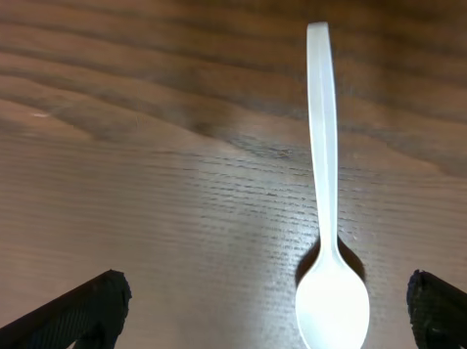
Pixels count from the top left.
how far left or right do the fingers have to go to be in line with the white utensil at (x=332, y=293) Close to 3 cm to the right.
In the end effector's frame, what's the up/down move from the current aim to the white utensil at (x=332, y=293)? Go 5 cm down.
Distance the end effector must still advance to draw level with the white utensil at (x=332, y=293)? 5 cm forward.
